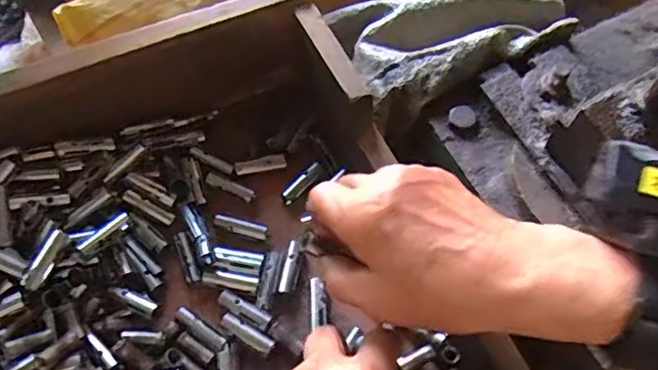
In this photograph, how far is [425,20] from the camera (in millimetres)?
435

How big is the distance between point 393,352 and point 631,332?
151 millimetres

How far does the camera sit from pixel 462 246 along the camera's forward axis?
0.849 ft

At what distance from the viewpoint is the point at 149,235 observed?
382 mm

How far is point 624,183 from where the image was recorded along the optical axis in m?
0.239

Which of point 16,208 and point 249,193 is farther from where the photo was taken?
point 249,193

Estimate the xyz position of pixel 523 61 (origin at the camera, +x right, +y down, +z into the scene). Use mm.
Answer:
(142, -90, 410)

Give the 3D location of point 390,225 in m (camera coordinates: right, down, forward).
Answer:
(0.029, 0.019, 0.263)

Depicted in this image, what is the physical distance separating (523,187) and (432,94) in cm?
9.3

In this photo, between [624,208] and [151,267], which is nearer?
[624,208]

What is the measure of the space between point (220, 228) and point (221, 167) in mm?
47

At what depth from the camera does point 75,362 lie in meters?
0.318

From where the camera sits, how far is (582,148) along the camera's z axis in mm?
333

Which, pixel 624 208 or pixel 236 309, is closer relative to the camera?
pixel 624 208

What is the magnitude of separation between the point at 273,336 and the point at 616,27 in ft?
1.147

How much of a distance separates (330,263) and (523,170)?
15.7 centimetres

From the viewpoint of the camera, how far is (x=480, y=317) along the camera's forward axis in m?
0.259

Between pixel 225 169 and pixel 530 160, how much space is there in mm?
213

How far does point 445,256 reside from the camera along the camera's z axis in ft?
0.842

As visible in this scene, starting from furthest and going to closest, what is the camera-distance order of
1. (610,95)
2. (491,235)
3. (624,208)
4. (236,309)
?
(236,309) > (610,95) > (491,235) > (624,208)

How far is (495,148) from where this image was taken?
397 millimetres

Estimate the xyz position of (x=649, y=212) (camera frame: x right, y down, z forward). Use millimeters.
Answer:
(134, 12, 235)

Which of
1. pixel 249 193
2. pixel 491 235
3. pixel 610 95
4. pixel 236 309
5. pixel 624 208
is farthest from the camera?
pixel 249 193
